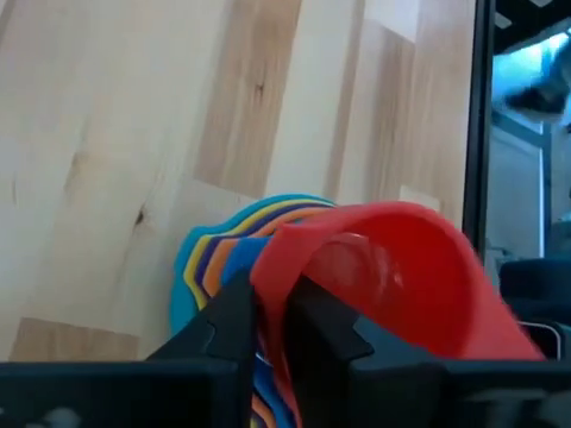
Operator: what's the in-plane offset to the pink cup at [381, 285] from the tool tip's line
Answer in a sentence.
Robot: The horizontal and vertical correction to target the pink cup at [381, 285] is 38 mm to the right and 6 mm down.
Operator: how far forward along the approach axis is the pink cup at [381, 285] relative to the finger tips
Answer in a sentence.
Robot: The forward offset of the pink cup at [381, 285] from the gripper's fingertips along the tool axis is 10 mm.
